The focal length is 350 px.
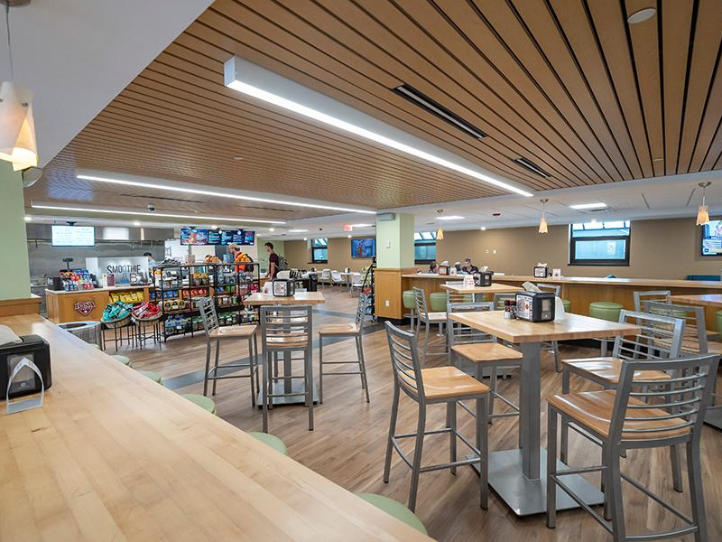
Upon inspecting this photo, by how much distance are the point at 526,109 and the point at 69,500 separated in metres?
3.12

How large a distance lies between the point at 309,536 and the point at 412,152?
3.07 meters

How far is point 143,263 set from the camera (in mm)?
9761

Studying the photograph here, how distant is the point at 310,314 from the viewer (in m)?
2.87

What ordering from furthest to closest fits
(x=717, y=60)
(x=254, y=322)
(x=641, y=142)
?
(x=254, y=322), (x=641, y=142), (x=717, y=60)

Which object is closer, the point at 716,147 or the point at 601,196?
the point at 716,147

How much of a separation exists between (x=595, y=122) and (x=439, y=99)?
1.43 m

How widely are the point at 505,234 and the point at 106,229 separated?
1205cm

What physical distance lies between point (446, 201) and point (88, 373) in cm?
643

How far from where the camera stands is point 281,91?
2.02 m

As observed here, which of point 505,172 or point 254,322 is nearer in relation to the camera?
point 505,172

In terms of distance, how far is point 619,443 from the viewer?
5.07ft

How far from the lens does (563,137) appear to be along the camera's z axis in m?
3.26

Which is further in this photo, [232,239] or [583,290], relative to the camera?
[232,239]

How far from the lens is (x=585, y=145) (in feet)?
11.5

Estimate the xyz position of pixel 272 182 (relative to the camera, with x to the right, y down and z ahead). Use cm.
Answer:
(-128, -125, 495)

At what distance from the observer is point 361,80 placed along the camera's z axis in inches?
83.0

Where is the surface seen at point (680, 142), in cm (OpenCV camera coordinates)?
(306, -123, 350)

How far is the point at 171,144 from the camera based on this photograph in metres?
3.18

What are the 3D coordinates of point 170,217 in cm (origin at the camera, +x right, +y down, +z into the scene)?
(-484, -136, 867)

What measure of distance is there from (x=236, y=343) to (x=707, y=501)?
5.45 metres

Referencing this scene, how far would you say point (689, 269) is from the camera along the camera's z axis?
9.08 m

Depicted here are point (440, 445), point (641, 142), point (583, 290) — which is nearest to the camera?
point (440, 445)
